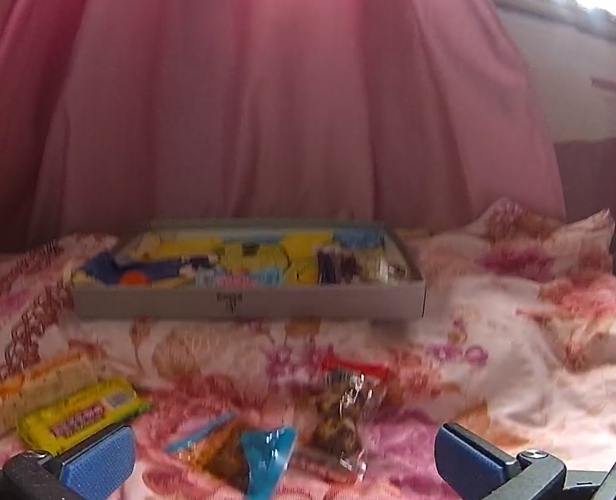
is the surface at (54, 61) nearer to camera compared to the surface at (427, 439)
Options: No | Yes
No
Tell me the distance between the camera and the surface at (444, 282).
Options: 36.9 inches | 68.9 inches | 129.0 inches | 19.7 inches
19.7 inches
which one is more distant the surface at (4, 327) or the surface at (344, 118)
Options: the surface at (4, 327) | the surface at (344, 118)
the surface at (344, 118)
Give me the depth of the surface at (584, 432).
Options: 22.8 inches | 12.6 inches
12.6 inches
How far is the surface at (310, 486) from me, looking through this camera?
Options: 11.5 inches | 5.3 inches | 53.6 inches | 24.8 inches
11.5 inches
